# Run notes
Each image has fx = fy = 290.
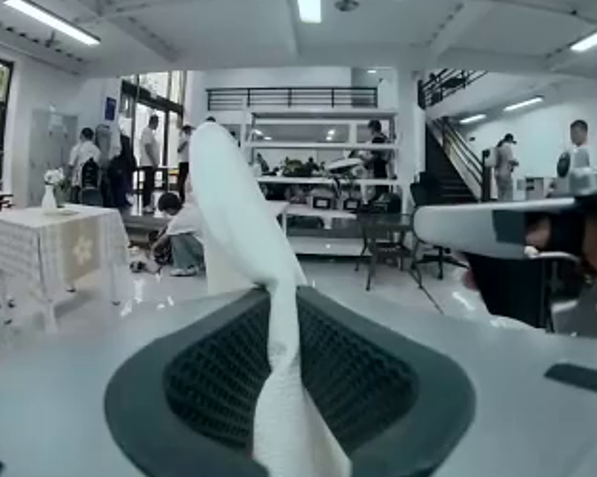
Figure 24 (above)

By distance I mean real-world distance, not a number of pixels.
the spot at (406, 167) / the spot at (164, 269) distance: 3.10 m
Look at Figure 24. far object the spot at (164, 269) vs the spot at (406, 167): the spot at (406, 167)
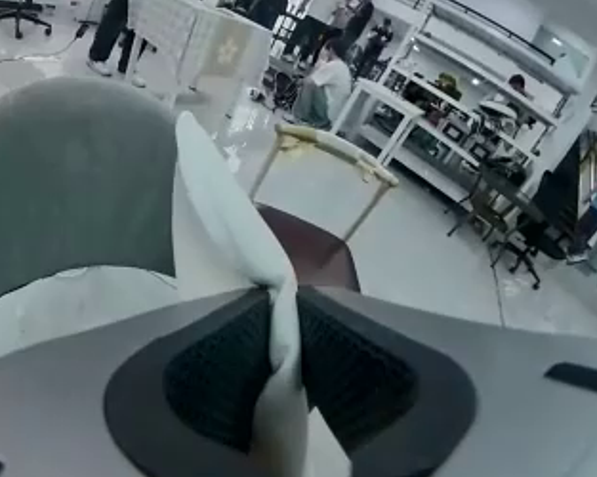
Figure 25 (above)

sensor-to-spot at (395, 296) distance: 1.58 m
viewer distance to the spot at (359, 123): 3.06 m
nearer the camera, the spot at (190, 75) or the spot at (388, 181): the spot at (388, 181)
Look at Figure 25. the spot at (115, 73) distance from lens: 1.67 m
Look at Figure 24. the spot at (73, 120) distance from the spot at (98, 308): 3.23 m
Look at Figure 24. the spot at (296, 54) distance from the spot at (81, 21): 2.78 m
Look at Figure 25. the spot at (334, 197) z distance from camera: 2.03 m
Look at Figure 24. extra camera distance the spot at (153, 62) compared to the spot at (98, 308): 1.40 m
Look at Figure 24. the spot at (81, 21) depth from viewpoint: 2.10 m
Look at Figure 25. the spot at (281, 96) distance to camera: 2.86 m
